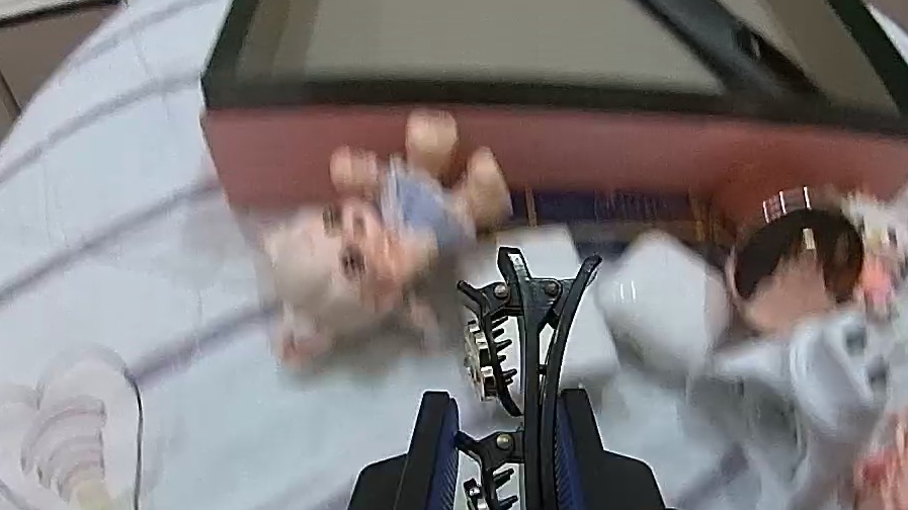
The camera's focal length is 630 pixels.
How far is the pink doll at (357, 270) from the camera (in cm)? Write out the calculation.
Real size ≈ 8.0 cm
Opposite edges: (284, 360), (454, 153)
Size in the image = √((454 - 284)² + (360 - 153)²) = 268 px
Depth = focal length × real size / size in the image = 630 × 8.0 / 268 = 18.8 cm
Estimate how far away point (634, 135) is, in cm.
20.5
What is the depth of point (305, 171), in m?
0.207
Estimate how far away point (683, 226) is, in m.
0.221
